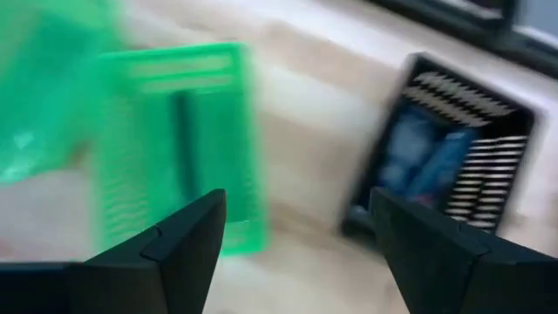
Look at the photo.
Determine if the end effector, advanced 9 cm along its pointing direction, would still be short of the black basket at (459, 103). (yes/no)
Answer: Yes.
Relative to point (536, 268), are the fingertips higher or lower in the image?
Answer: Higher.
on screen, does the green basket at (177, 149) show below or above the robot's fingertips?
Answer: Above.
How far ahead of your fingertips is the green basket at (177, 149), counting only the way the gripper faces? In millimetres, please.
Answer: 142 mm.
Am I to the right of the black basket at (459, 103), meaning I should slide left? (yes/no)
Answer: No.
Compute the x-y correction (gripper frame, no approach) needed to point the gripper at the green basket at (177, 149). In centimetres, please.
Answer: Left: 10.0 cm / down: 2.8 cm.
